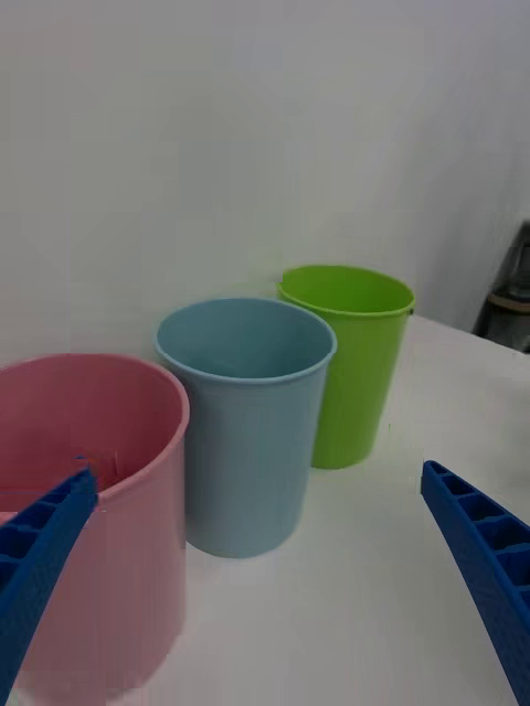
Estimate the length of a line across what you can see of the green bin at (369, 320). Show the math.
True size ≈ 23.4 cm
Edge pixels: (340, 266), (374, 438)
Size in the image = sqrt((374 - 340)^2 + (438 - 266)^2) = 175 px
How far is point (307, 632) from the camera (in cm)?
38.0
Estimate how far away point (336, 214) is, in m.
0.655
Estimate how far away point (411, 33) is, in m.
0.607
